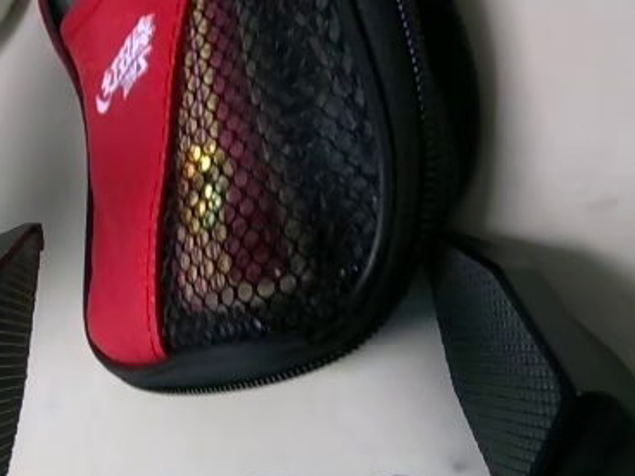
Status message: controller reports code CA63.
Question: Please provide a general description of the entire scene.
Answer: A zippered fabric case with a mesh window rests on a pale, plain surface, and something with a shiny golden patch is visible through the mesh. Dark, ridged gripper fingers enter the view from the left edge and the lower right.

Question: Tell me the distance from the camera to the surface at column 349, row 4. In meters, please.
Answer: 0.130 metres

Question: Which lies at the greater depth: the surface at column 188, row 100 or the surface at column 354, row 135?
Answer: The surface at column 188, row 100

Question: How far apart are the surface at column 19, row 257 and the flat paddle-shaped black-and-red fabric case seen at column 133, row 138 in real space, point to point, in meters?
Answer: 0.076 metres

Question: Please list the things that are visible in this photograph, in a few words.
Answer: Red and black mesh case, gripper fingers, pale surface

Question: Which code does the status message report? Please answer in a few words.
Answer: CA63

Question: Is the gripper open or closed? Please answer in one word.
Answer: Open

